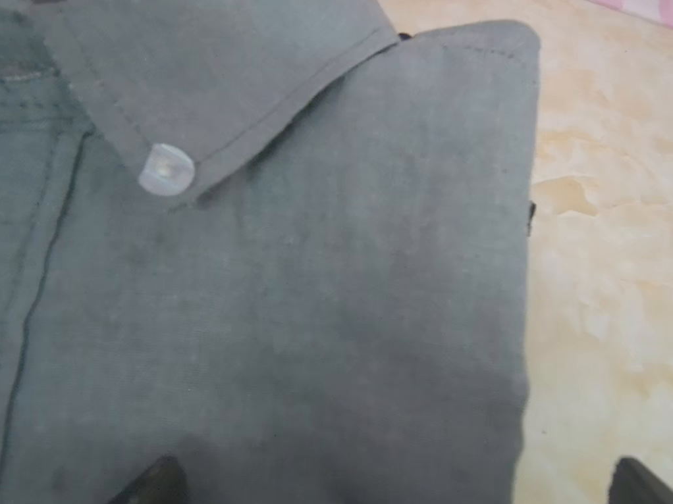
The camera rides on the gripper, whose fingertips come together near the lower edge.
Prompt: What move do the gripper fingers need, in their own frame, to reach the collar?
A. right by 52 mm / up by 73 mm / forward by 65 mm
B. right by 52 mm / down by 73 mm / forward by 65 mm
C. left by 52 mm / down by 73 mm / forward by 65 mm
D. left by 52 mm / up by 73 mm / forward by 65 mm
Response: D.

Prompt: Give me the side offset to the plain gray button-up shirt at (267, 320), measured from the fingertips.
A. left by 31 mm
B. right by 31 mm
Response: A.

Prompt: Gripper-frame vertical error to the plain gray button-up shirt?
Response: Up by 17 mm

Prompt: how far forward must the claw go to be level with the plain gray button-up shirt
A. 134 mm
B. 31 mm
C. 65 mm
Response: B.

